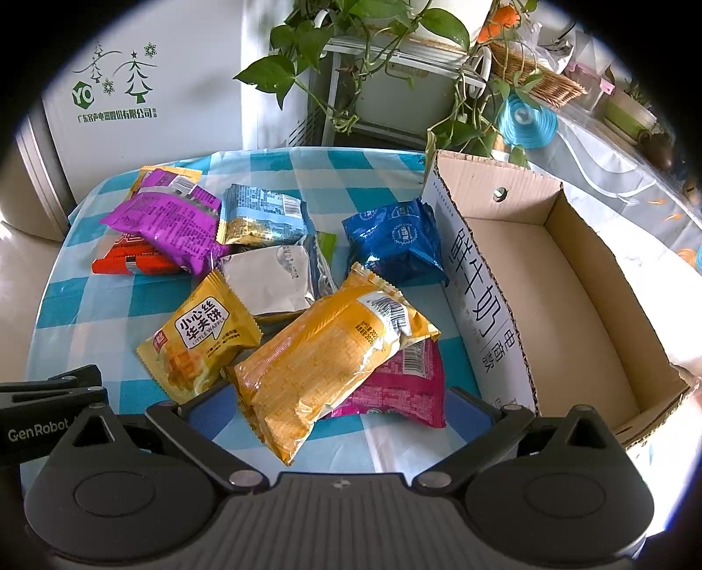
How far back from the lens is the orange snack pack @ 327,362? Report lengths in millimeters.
169 millimeters
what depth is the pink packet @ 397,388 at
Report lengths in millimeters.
206 millimeters
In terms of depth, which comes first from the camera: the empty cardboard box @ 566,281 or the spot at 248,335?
the spot at 248,335
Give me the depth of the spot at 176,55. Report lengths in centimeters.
29.8 centimeters
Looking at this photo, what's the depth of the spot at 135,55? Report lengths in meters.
0.294 meters
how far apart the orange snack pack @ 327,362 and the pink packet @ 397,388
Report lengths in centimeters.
6.3 centimeters
